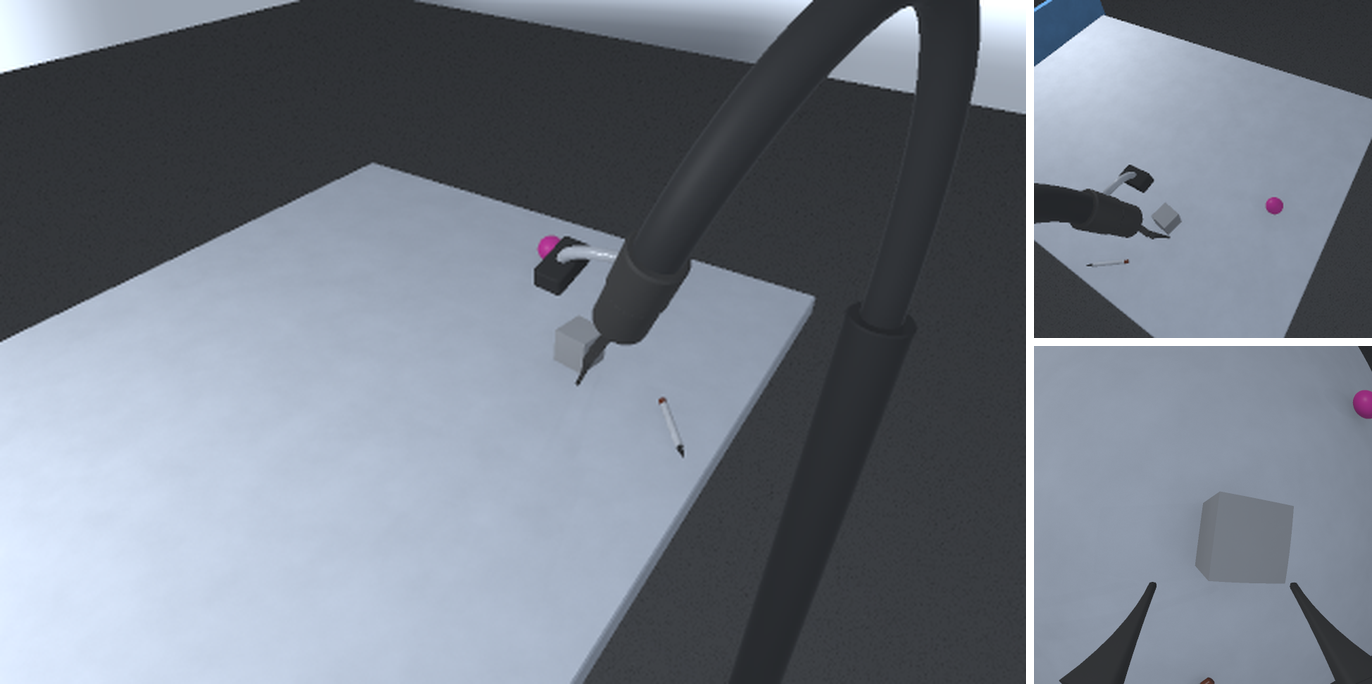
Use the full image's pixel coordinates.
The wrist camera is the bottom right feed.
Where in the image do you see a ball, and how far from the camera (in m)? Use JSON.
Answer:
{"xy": [1366, 404], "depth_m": 0.162}

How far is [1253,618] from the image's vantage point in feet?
0.474

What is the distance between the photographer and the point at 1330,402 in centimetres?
18.1

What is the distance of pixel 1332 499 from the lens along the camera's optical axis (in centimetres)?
16.8

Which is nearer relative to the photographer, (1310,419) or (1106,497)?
(1106,497)

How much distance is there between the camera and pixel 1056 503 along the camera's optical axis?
0.405 ft

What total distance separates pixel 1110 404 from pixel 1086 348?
92mm

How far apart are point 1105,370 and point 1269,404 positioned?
15.5 centimetres

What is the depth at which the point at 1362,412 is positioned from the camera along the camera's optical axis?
0.174 metres

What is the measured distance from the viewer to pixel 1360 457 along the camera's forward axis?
18.4 cm

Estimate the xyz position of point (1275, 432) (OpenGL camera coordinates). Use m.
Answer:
(0.063, 0.073, -0.161)

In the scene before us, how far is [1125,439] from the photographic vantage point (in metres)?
0.137

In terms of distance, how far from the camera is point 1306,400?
0.567 ft

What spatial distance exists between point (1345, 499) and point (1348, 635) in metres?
0.160

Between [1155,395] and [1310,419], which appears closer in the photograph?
[1155,395]

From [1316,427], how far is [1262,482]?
0.312ft

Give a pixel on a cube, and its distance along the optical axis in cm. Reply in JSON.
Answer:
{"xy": [1244, 539], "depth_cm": 10.1}

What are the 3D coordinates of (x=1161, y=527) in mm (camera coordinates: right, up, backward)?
(-28, -8, -137)
